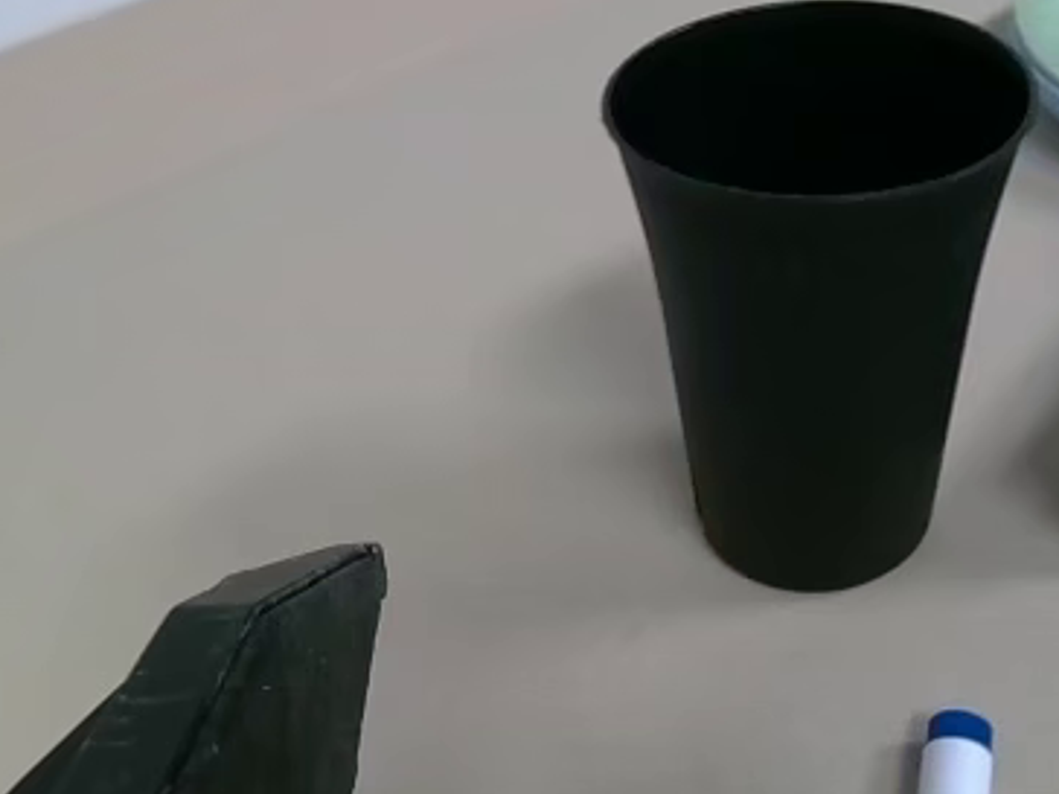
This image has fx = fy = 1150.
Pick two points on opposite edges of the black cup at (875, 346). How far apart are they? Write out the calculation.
Real span ≈ 11.4 cm
Edges: (795, 3), (921, 538)
Apparent span = √((921 - 795)² + (538 - 3)²) = 550 px
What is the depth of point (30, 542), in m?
0.27
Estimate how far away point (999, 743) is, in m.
0.22
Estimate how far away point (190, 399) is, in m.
0.31
